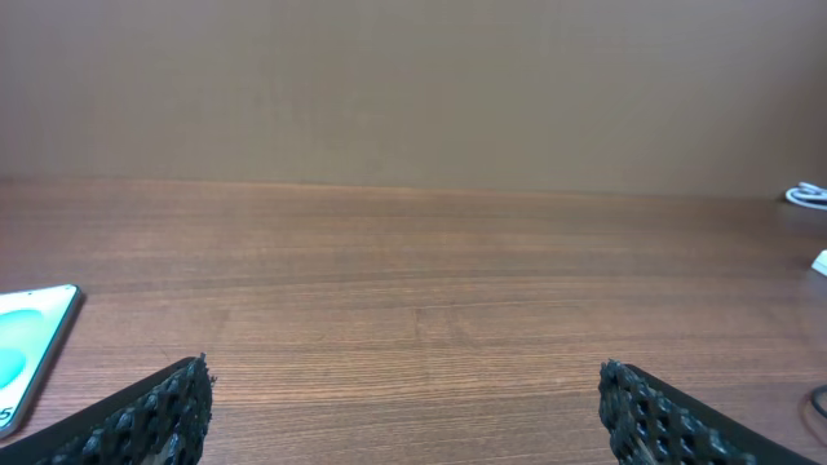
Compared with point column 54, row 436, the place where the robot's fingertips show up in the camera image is higher.
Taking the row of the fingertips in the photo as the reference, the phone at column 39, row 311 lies above it.
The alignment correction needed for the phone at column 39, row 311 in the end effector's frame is 29.9 cm to the left and 12.9 cm down.
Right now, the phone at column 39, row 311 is 38.1 cm from the gripper tips.
